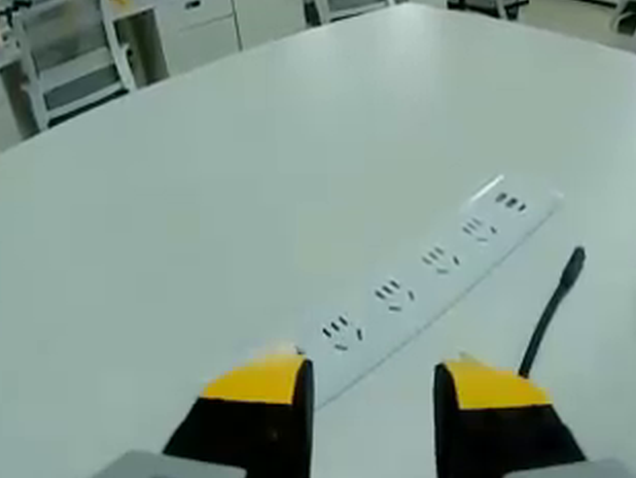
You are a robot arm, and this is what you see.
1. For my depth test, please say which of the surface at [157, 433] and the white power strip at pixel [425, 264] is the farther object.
the white power strip at pixel [425, 264]
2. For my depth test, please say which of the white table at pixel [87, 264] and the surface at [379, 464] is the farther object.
the white table at pixel [87, 264]
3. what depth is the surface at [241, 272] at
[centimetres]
31.4 centimetres
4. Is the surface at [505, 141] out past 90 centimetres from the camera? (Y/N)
N
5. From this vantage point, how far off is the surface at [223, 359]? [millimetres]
258 millimetres
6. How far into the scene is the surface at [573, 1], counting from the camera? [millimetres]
3424 millimetres
